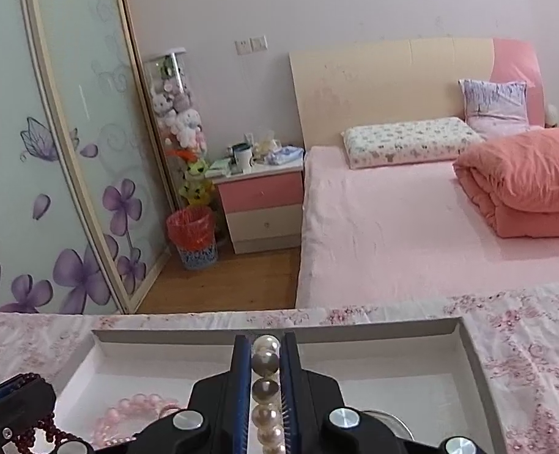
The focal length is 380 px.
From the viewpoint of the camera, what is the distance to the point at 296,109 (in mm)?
2056

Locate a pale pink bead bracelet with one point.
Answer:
(131, 414)

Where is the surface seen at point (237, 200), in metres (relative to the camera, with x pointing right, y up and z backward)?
(-0.216, 0.137, -1.948)

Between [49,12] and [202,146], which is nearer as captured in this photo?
[49,12]

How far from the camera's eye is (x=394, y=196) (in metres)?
1.321

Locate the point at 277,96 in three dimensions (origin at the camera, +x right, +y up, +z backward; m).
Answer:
(-0.008, 0.737, -2.040)

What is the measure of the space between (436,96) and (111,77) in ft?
5.689

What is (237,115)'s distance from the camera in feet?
6.903

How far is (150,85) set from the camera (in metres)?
1.937

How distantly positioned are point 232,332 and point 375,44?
194.3 centimetres

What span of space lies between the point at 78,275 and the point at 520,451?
61.85 inches

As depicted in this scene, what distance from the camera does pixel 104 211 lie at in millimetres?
1603

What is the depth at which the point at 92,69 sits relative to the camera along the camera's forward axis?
61.47 inches

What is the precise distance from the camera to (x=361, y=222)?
119.4cm

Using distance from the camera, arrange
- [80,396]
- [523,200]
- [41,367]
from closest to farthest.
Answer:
[80,396]
[41,367]
[523,200]

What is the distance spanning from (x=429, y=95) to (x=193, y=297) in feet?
5.345

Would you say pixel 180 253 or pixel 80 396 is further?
pixel 180 253

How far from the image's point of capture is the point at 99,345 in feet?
1.036
